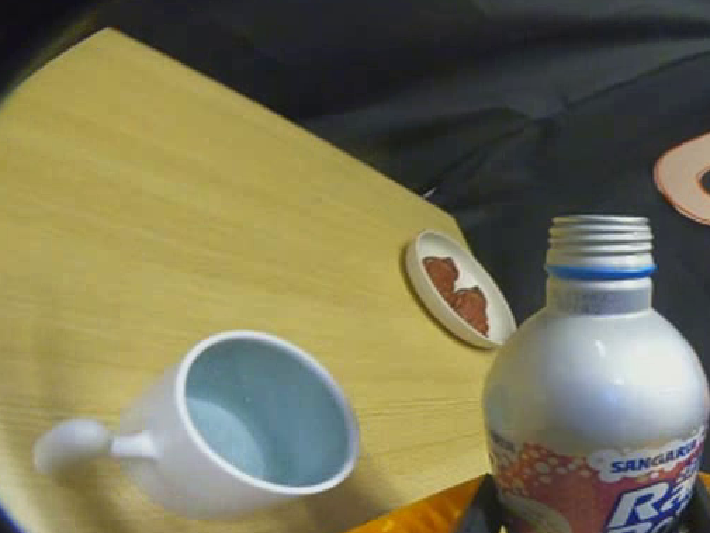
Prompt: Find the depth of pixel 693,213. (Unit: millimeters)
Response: 623

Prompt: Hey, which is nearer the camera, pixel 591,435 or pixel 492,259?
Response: pixel 591,435

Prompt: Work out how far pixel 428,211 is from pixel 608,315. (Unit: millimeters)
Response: 637

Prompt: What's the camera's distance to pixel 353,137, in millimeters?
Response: 776

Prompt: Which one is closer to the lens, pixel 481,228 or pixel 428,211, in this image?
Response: pixel 428,211

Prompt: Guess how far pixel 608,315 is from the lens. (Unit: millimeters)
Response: 90

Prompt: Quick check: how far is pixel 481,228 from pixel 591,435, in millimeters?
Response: 807

